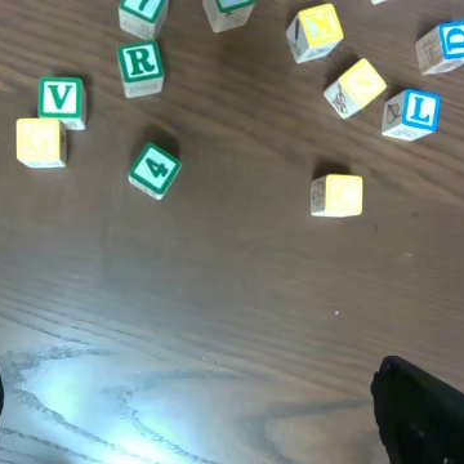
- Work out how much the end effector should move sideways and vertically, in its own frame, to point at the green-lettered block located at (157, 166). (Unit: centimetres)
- Left by 2.0 centimetres, then down by 2.0 centimetres.
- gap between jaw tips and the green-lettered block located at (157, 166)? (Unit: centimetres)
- 22.8 centimetres.
